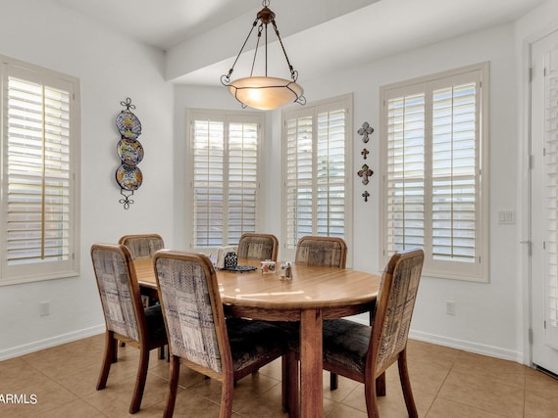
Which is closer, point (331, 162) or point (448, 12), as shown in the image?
point (448, 12)

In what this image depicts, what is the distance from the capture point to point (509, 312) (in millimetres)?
2744

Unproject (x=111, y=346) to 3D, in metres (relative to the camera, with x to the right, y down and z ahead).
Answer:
(-1.06, 0.87, 2.20)

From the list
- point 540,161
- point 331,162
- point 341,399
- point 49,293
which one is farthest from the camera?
point 331,162

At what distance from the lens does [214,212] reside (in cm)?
411

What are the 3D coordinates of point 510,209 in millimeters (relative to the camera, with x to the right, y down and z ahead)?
(1835, 8, 2740)

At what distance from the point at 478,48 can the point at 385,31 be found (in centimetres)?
78

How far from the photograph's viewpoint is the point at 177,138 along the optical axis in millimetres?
4072

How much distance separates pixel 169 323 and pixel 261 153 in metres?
2.79

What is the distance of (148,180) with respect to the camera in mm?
3789

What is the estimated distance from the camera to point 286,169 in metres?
4.10

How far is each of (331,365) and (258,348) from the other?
0.38m

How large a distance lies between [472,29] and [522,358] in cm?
266

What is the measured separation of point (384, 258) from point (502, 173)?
124 centimetres

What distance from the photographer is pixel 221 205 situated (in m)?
4.13

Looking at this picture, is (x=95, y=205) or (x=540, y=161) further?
(x=95, y=205)

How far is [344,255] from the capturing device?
258cm

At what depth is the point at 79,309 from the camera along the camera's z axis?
10.5ft

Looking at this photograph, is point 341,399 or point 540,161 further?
point 540,161

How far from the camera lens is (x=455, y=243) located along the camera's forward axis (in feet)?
9.77

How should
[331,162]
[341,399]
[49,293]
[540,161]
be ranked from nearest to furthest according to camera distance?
[341,399] → [540,161] → [49,293] → [331,162]

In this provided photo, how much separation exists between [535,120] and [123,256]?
2.99 m

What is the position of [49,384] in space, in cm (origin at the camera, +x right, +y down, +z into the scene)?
(-153, 117, 232)
